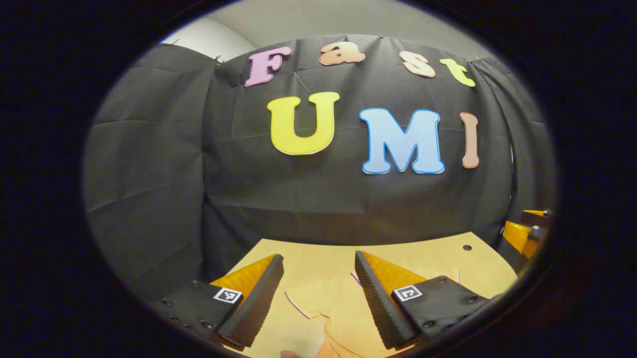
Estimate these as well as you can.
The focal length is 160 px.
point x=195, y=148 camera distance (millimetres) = 776
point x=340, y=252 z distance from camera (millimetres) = 654
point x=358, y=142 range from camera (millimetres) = 720
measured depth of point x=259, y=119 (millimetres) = 788
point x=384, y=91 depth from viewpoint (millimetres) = 669
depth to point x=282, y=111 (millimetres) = 760
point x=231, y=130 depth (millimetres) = 802
